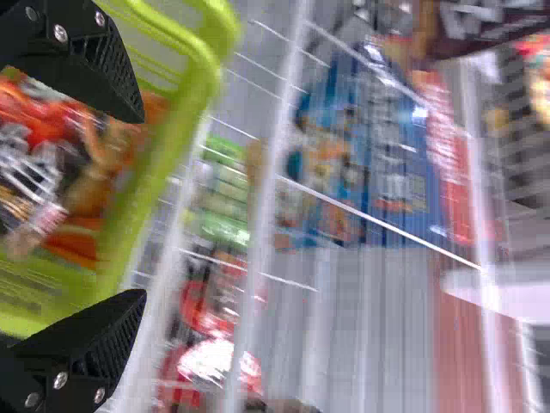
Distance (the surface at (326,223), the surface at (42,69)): 343 mm
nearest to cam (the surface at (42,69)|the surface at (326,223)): The surface at (42,69)
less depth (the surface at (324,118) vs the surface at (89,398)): The surface at (89,398)
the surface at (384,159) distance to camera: 394 mm
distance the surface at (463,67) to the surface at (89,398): 520 mm
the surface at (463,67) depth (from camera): 448 mm
